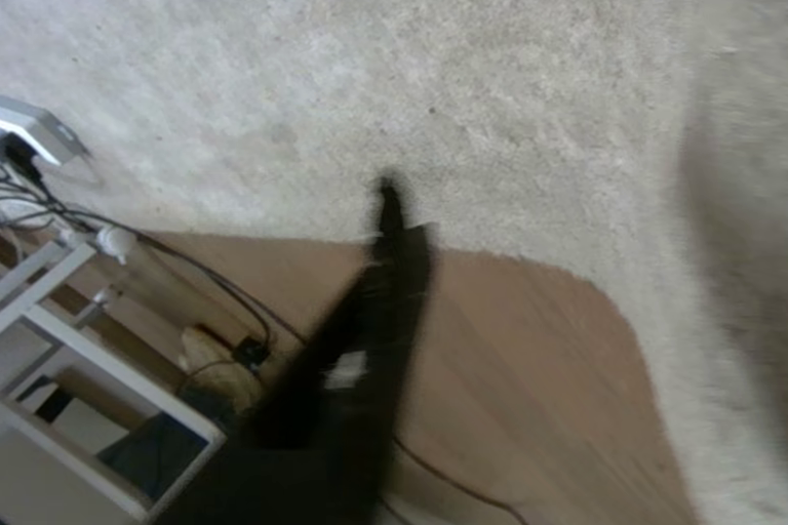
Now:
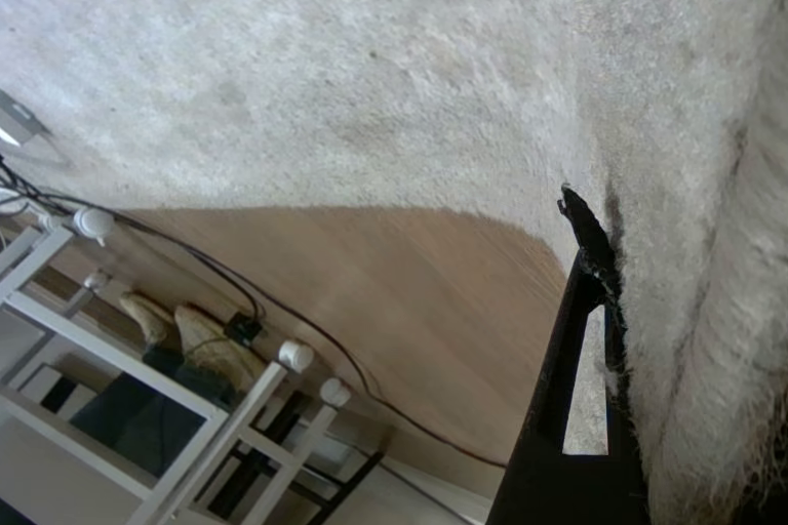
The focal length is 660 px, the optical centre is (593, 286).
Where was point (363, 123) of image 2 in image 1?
[411, 170]
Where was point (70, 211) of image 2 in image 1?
[94, 229]
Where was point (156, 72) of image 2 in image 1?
[211, 108]
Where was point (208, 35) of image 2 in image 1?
[271, 80]
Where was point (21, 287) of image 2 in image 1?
[39, 301]
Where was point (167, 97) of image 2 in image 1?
[217, 132]
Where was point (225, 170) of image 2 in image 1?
[262, 202]
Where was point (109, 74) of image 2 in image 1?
[162, 106]
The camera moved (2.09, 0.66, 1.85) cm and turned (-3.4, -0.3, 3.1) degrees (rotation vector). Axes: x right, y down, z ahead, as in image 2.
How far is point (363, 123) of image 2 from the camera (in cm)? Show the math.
Same point in image 1: (411, 170)
Lens distortion: small
Without the rotation = (411, 170) rotated by (3.4, 0.3, -3.1) degrees = (405, 139)
Disparity in x = 405 - 363 = 42 px
Pixels from centre = 405 - 593 = -188 px
Depth = (focal length × move right - pixels from centre × move ahead) / disparity = (660 × 2.09 - (-188) × 1.85) / 42 = (1379.4 - (-347.8)) / 42 = 1727.2 / 42 = 41.1 cm
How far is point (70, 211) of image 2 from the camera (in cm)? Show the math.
Same point in image 1: (94, 229)
Lens distortion: too large to triangulate
Depth ≈ 102.7 cm
